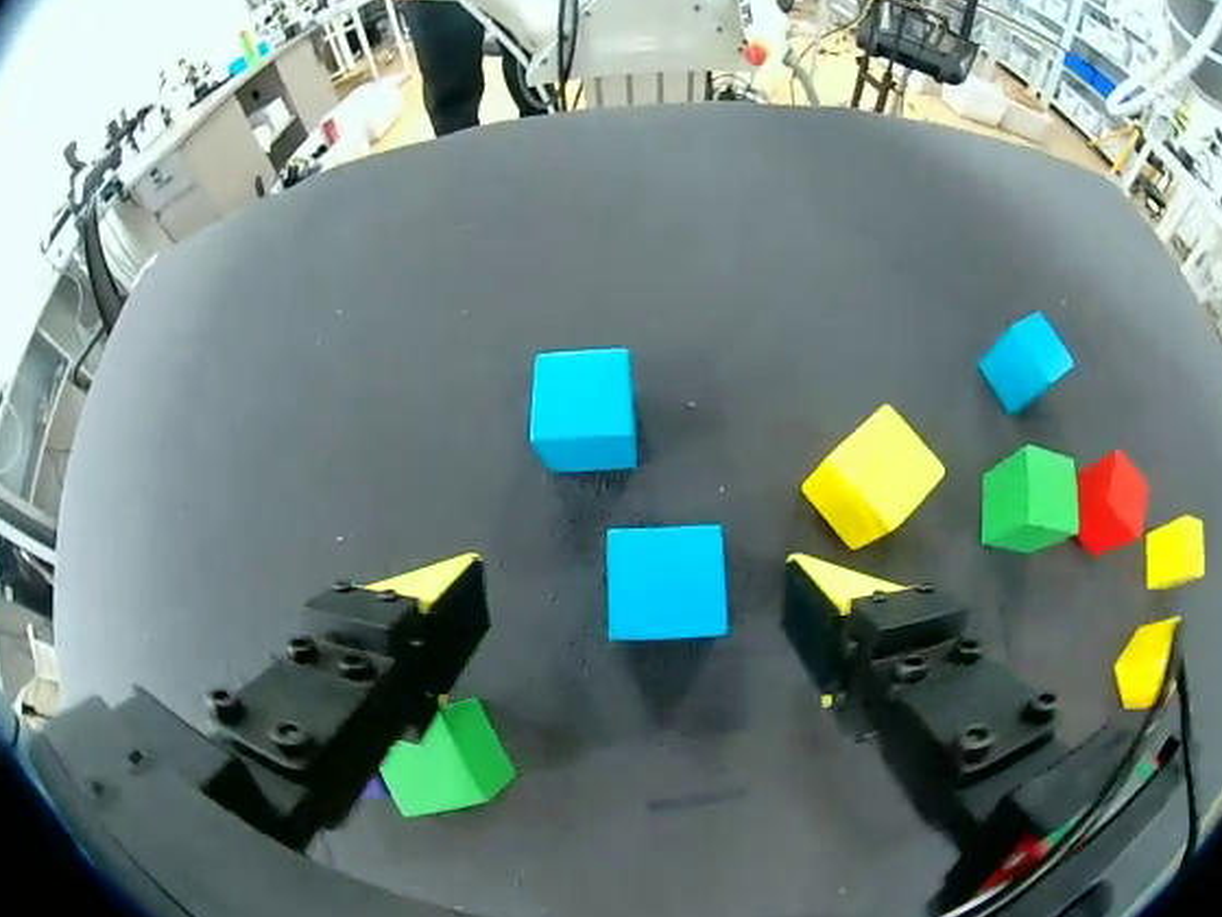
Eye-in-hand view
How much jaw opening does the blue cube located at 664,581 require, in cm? approximately 3.2 centimeters
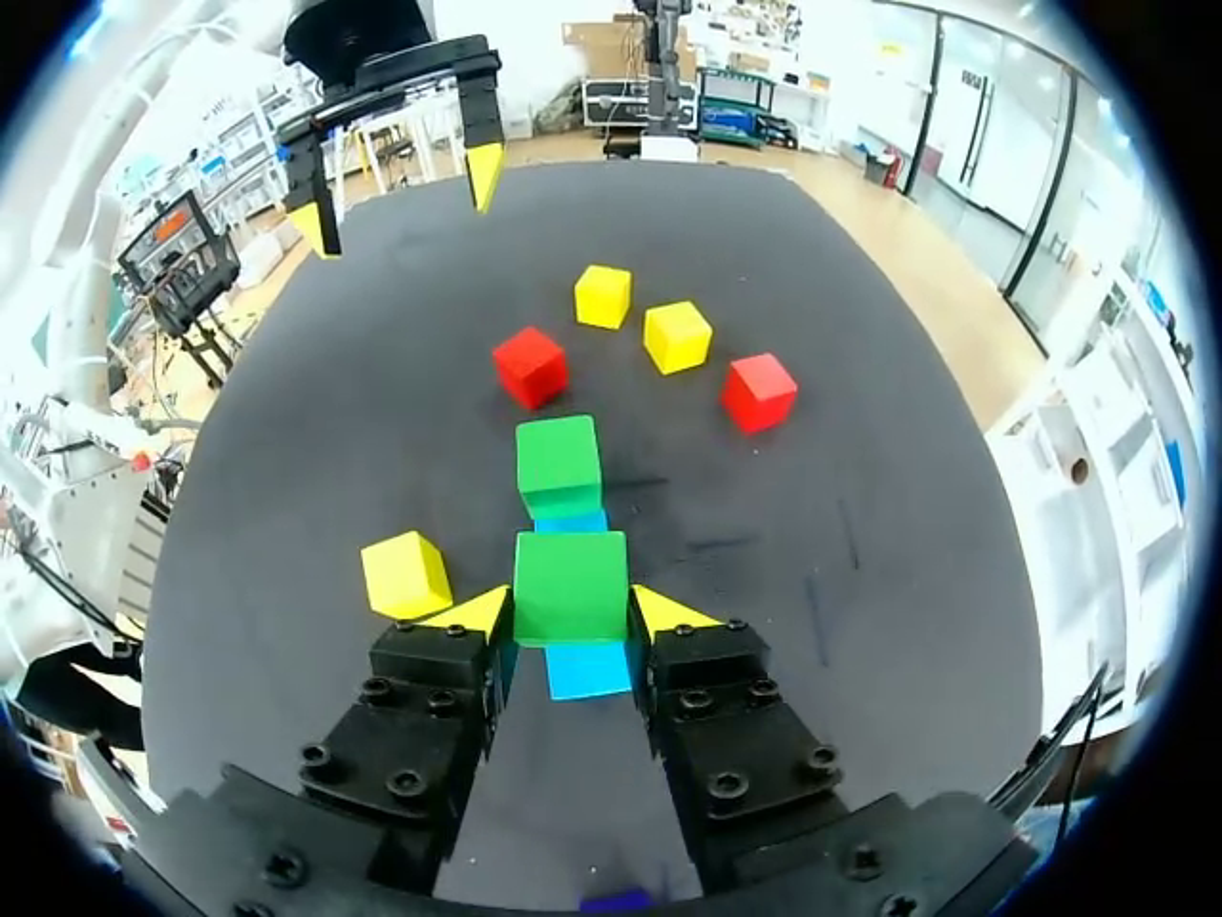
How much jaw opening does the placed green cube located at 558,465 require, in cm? approximately 3.0 centimeters
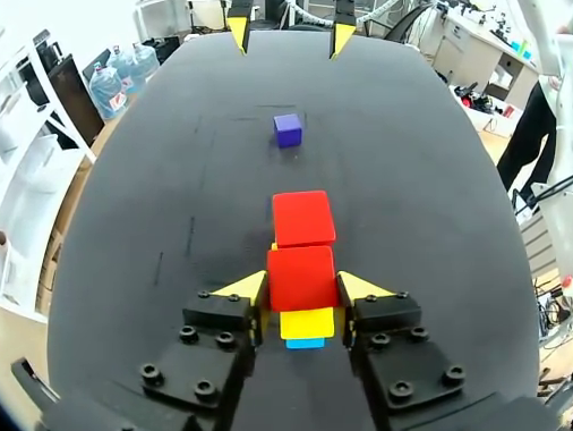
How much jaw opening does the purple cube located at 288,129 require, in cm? approximately 3.4 centimeters
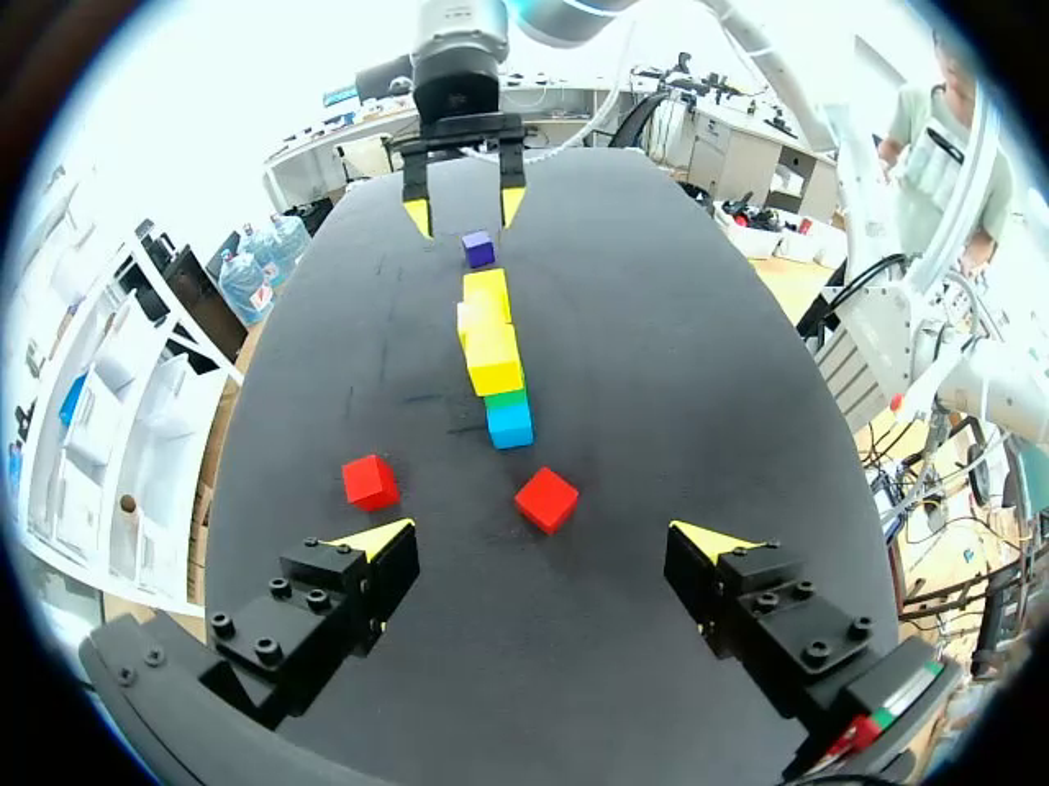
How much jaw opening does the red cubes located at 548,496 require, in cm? approximately 3.4 centimeters
